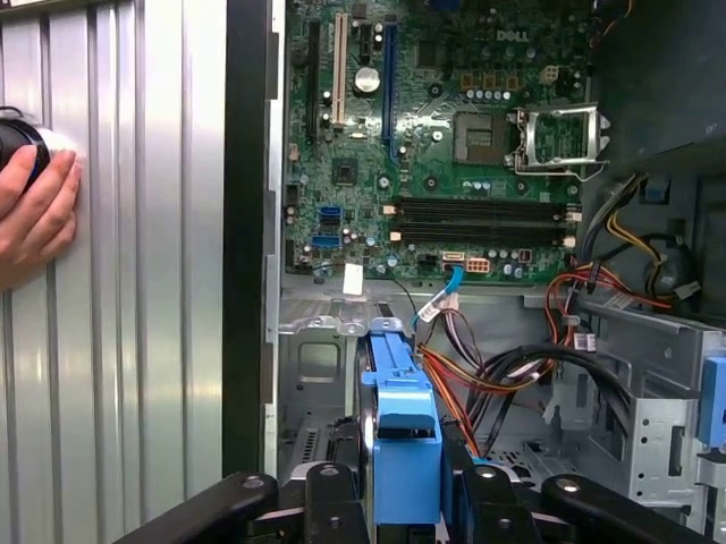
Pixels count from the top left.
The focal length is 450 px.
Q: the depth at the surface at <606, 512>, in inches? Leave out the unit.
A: 3.7
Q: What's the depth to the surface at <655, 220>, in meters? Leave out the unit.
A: 0.392
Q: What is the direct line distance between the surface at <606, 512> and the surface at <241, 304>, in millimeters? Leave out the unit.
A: 173
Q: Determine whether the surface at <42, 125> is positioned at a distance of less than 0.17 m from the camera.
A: No.
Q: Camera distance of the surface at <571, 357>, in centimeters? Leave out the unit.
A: 32.0
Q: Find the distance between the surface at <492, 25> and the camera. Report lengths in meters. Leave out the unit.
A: 0.366
